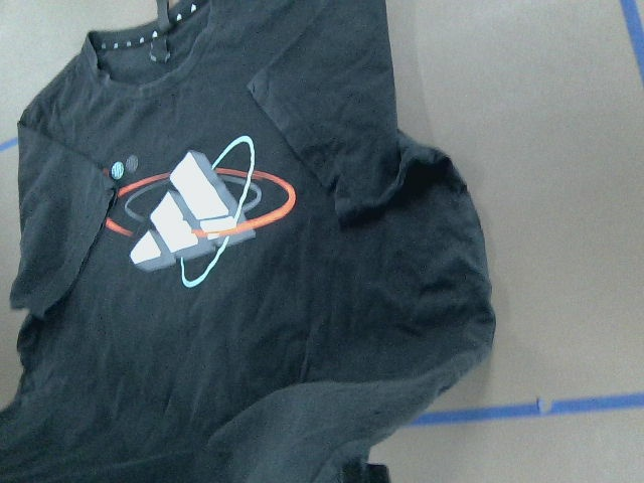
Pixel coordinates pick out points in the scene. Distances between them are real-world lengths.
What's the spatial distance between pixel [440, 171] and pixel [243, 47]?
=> Close to 25.2 centimeters.
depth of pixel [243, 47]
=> Estimated at 49.3 centimeters.
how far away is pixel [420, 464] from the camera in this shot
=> Somewhere near 39.5 centimeters.
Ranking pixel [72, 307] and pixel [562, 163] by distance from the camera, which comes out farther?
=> Pixel [72, 307] is further away.
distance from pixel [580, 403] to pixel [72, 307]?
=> I get 53.1 centimeters.
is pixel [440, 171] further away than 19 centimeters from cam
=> Yes
